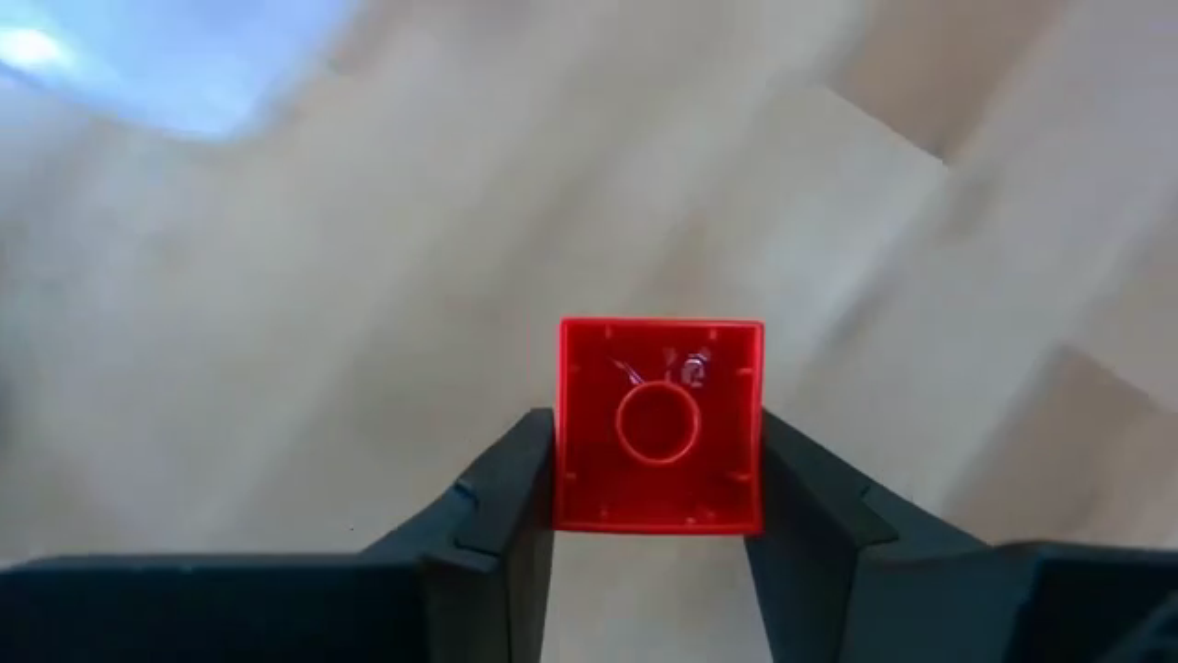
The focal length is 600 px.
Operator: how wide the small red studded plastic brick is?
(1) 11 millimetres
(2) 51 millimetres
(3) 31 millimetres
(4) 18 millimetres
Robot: 3
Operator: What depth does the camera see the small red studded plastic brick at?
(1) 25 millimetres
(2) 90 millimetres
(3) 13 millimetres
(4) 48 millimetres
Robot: 2
